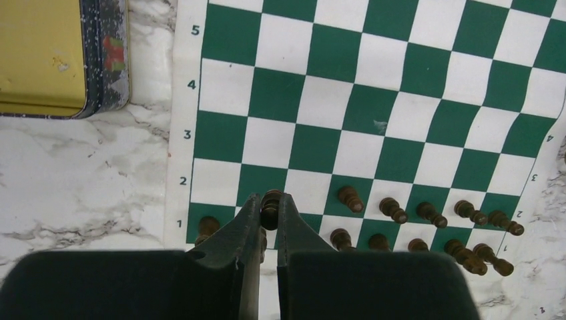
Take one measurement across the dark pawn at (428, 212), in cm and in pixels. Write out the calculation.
Actual size ≈ 2.7 cm
Edges: (419, 204), (443, 227)
Size in the image = √((443 - 419)² + (227 - 204)²) = 33 px
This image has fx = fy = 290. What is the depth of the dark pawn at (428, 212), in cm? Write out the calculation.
Distance = focal length × actual size / size in the image = 290 × 2.7 / 33 = 23.7 cm
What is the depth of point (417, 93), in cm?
22.8
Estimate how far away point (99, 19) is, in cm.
15.2
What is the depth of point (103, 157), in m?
0.21
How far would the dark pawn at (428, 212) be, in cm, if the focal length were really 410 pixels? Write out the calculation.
Distance = focal length × actual size / size in the image = 410 × 2.7 / 33 = 33.5 cm
